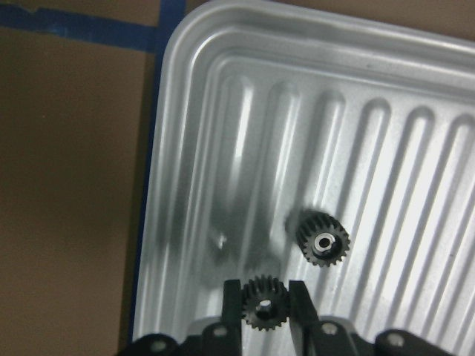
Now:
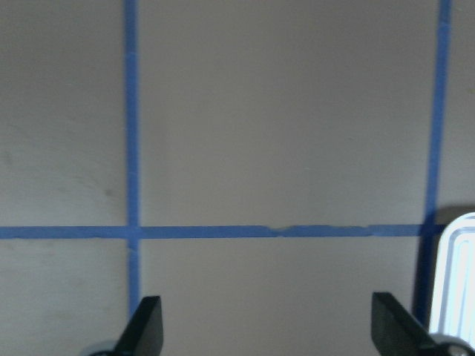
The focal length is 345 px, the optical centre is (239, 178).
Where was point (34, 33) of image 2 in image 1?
out of view
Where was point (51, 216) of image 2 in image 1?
out of view
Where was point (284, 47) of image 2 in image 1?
out of view
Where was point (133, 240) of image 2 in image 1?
out of view
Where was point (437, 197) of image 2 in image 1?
out of view
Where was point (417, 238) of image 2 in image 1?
[143, 57]
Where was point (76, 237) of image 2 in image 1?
out of view
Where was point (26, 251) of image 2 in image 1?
out of view
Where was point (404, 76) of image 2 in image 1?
out of view
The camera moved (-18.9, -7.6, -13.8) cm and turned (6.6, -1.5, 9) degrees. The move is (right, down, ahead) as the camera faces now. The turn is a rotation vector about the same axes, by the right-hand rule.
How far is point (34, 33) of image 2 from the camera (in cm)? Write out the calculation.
Match in image 1: out of view, so can't triangulate
Estimated depth ≈ 25.2 cm
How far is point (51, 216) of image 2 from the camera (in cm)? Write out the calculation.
Match in image 1: out of view, so can't triangulate
Estimated depth ≈ 27.0 cm
